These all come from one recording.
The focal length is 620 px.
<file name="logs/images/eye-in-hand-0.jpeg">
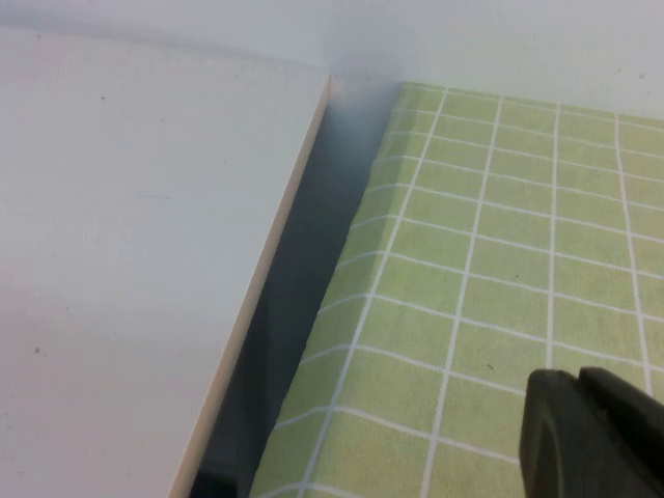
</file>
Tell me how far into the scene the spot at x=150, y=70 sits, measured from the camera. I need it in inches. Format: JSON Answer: {"value_in": 23.4}
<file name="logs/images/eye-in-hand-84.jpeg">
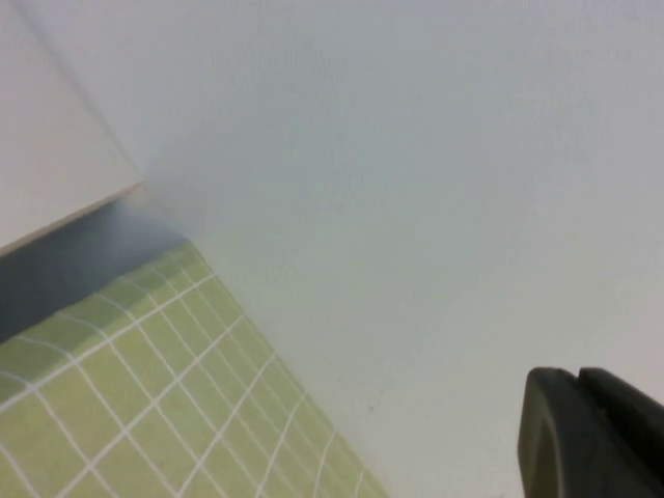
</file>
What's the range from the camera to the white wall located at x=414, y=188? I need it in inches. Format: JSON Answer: {"value_in": 22.0}
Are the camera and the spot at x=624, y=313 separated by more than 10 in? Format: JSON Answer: {"value": true}
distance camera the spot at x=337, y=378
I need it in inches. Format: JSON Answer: {"value_in": 24.9}
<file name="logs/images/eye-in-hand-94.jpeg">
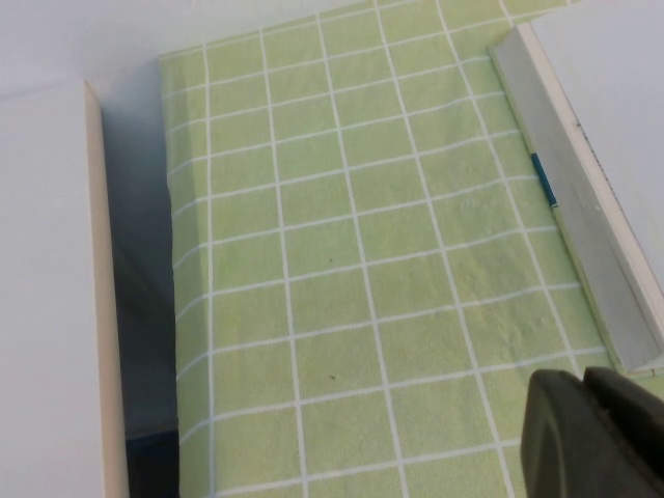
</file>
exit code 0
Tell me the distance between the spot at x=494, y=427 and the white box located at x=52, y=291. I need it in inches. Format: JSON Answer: {"value_in": 12.1}
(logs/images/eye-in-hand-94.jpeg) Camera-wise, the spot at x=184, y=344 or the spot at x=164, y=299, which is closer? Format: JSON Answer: {"value": "spot at x=184, y=344"}
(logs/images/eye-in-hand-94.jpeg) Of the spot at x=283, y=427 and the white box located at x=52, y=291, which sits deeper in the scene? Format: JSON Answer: {"value": "white box located at x=52, y=291"}
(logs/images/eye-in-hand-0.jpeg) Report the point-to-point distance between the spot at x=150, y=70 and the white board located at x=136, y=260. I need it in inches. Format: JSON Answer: {"value_in": 10.9}
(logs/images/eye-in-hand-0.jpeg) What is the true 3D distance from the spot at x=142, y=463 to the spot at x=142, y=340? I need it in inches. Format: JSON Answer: {"value_in": 2.9}
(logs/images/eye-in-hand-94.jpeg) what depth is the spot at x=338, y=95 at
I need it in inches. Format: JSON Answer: {"value_in": 19.6}
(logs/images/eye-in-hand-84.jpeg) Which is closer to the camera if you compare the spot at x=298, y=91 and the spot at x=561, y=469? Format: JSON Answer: {"value": "spot at x=561, y=469"}
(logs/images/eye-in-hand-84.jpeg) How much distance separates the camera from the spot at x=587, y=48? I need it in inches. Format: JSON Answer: {"value_in": 18.7}
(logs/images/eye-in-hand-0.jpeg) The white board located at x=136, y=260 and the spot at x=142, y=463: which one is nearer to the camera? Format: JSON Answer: {"value": "spot at x=142, y=463"}
